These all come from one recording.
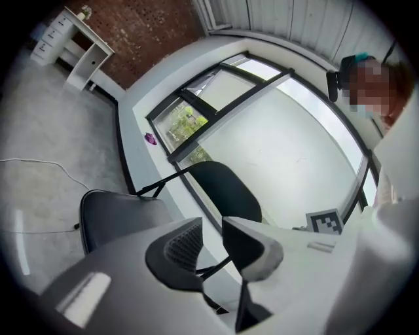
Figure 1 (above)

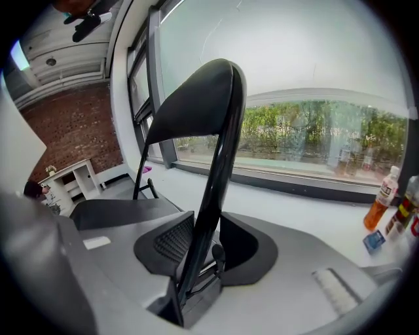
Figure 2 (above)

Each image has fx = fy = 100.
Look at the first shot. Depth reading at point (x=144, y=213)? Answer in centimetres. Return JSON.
{"value_cm": 31.3}
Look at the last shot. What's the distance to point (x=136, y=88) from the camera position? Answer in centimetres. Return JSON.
{"value_cm": 112.4}
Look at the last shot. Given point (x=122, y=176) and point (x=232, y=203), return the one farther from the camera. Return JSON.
{"value": "point (x=122, y=176)"}
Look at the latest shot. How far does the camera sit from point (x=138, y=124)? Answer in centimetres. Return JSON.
{"value_cm": 132.6}
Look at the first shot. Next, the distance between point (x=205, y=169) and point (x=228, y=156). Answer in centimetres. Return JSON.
{"value_cm": 49.0}
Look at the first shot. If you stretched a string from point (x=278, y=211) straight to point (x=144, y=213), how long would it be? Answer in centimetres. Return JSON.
{"value_cm": 94.4}
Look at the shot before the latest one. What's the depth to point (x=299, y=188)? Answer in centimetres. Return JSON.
{"value_cm": 69.4}
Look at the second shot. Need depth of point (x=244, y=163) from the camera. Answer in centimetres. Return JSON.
{"value_cm": 54.1}
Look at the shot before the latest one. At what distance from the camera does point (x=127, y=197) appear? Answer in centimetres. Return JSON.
{"value_cm": 29.5}
